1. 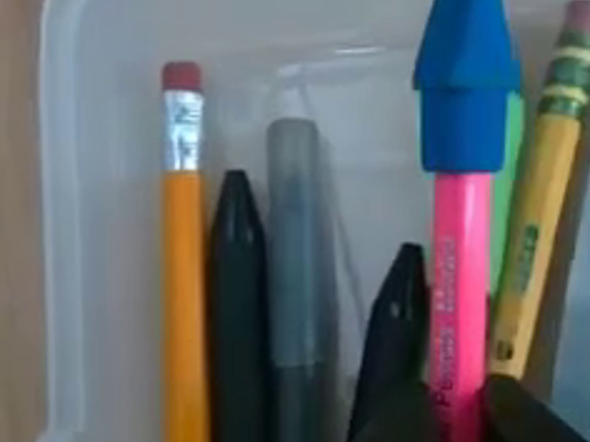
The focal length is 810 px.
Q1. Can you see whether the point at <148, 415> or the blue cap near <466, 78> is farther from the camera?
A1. The point at <148, 415> is further.

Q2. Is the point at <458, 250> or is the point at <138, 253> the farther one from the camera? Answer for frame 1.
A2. The point at <138, 253> sits farther back.

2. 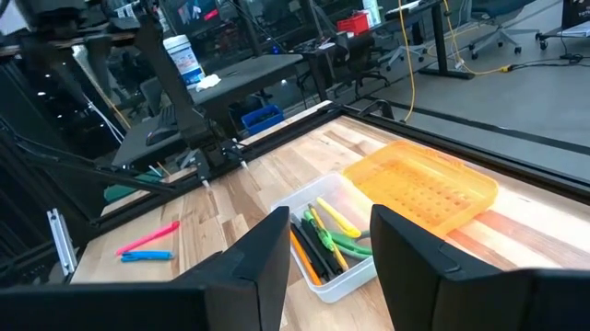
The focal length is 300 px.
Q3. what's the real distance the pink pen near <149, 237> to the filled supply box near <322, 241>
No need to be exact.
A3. My estimate is 404 millimetres.

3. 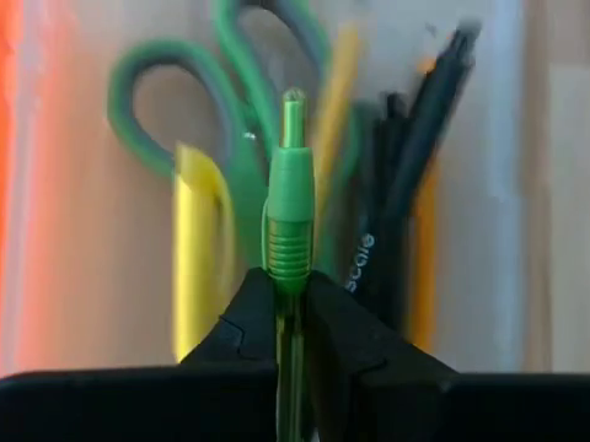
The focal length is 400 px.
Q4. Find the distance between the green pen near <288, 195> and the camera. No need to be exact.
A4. Close to 93 millimetres.

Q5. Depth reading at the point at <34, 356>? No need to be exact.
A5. Roughly 119 millimetres.

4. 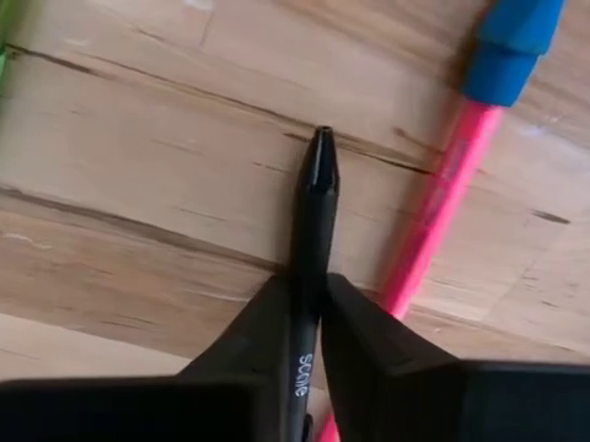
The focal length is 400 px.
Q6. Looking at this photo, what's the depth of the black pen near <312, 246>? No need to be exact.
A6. Roughly 93 millimetres from the viewpoint.

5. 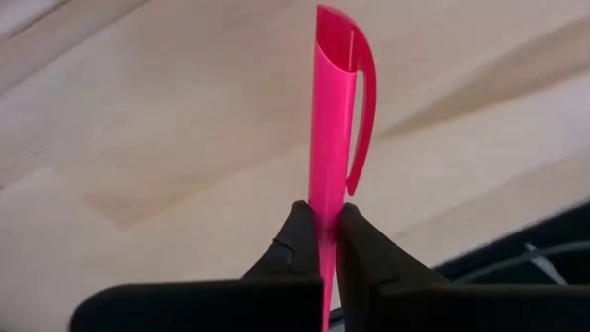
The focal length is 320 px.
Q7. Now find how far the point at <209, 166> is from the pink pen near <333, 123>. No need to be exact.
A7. roughly 79 millimetres

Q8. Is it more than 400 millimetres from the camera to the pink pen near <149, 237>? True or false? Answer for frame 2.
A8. true

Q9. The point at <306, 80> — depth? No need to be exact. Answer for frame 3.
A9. That's 138 millimetres.

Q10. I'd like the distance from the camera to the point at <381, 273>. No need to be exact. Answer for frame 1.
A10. Close to 137 millimetres.

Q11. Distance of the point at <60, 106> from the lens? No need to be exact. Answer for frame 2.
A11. Close to 3032 millimetres.

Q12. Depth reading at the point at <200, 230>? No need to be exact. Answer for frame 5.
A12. 167 millimetres from the camera.

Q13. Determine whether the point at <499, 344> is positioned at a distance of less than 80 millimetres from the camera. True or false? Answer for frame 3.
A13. false

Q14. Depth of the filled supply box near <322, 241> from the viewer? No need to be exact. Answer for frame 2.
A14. Somewhere near 410 millimetres.

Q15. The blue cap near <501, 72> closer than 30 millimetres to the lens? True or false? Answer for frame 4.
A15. false

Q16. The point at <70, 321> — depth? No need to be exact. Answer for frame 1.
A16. The point at <70, 321> sits about 152 millimetres away.

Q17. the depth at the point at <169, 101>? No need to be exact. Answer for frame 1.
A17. 140 millimetres from the camera.

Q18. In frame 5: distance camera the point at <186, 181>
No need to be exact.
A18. Somewhere near 149 millimetres.

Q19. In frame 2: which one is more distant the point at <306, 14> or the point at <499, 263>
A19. The point at <306, 14> is further away.

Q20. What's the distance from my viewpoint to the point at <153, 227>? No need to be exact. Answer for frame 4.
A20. 96 millimetres or so.

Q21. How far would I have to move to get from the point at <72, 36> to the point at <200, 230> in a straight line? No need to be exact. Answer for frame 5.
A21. Straight line: 100 millimetres.

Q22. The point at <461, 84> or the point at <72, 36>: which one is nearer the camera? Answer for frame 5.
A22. Closer: the point at <72, 36>

